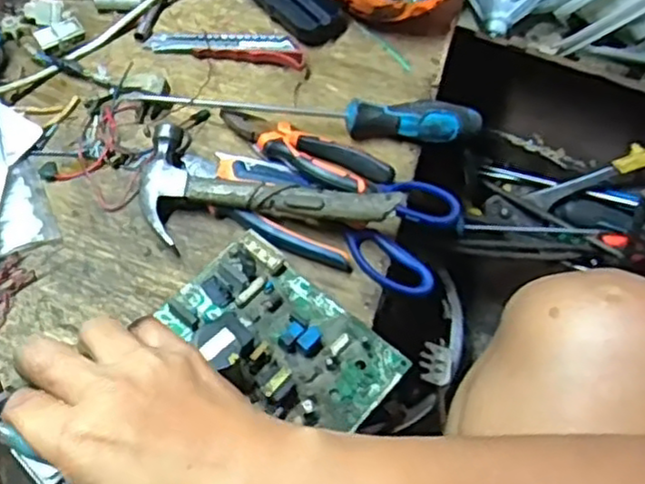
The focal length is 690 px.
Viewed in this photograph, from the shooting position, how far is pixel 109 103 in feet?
2.026

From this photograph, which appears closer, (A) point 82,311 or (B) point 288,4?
(A) point 82,311

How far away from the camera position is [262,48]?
0.656 m

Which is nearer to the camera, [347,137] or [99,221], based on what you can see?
[99,221]

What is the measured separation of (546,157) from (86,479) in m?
0.793

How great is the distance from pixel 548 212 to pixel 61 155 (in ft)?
1.930

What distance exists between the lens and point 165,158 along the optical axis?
56.4cm

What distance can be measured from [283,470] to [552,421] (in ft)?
0.541

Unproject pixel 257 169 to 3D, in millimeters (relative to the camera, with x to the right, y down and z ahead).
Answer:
(-59, -63, 591)

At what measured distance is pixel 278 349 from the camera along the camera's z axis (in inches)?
20.44

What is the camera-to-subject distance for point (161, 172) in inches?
22.05

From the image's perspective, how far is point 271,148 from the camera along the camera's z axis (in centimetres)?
59.4

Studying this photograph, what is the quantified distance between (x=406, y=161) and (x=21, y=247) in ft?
1.107

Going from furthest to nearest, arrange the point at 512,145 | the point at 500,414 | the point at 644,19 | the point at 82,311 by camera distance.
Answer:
the point at 512,145 → the point at 644,19 → the point at 82,311 → the point at 500,414

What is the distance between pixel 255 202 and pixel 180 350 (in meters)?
0.263

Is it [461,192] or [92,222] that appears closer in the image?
[92,222]

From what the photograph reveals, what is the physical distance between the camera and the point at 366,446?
0.299 metres

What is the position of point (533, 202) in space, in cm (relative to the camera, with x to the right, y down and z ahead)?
(23.7, -5.0, 89.6)

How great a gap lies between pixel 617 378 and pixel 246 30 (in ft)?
1.545

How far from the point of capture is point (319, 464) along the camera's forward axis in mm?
289

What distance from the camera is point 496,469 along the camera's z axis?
0.970 feet

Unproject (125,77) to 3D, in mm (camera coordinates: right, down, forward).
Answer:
(-183, -153, 610)

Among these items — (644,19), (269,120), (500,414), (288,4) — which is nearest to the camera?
(500,414)
